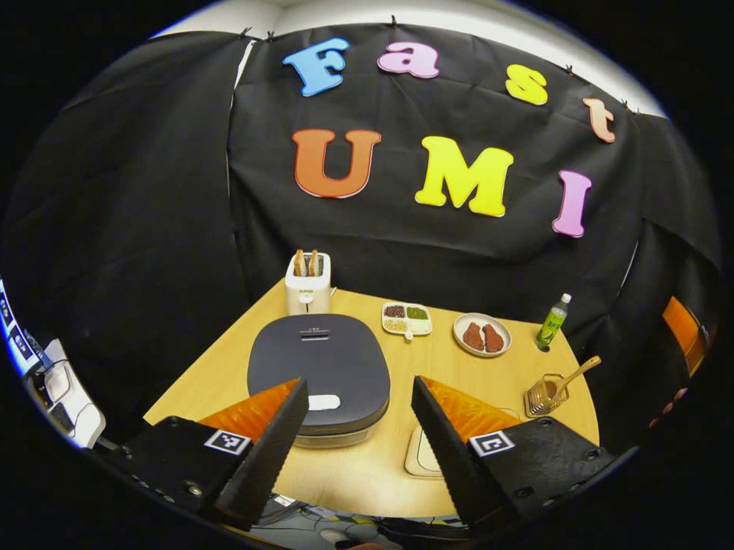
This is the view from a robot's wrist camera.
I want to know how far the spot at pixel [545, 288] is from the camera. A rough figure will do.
75 cm.
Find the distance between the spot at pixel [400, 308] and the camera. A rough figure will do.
75 cm.
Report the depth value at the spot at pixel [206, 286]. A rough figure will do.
85 cm.
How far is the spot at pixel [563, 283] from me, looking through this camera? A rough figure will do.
71 cm.
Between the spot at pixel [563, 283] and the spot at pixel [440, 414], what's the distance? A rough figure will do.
95 cm.
